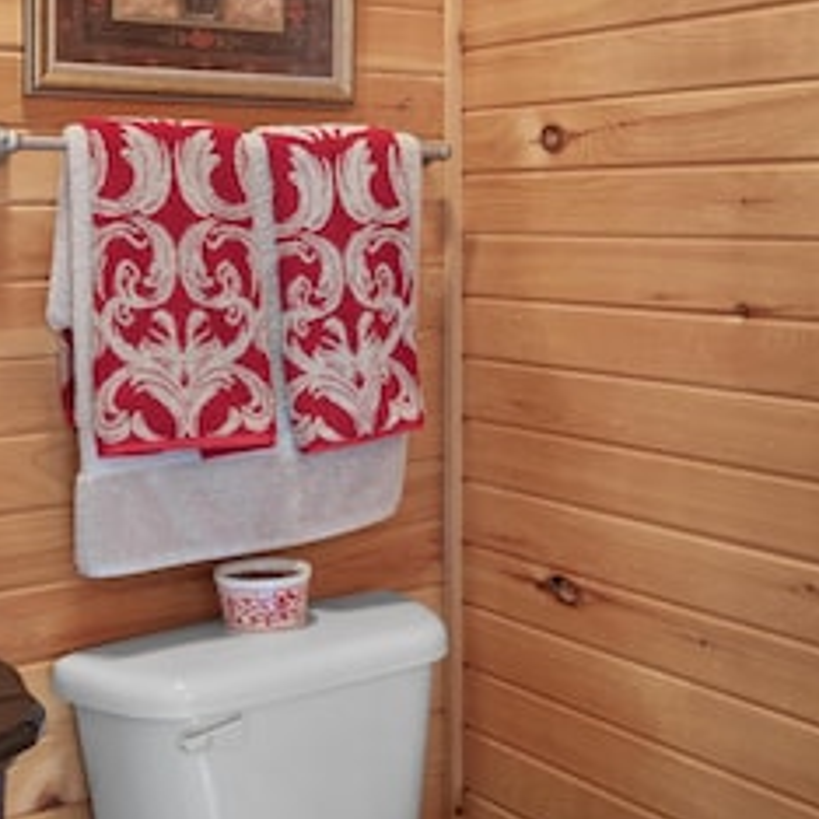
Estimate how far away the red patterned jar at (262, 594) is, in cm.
174.8
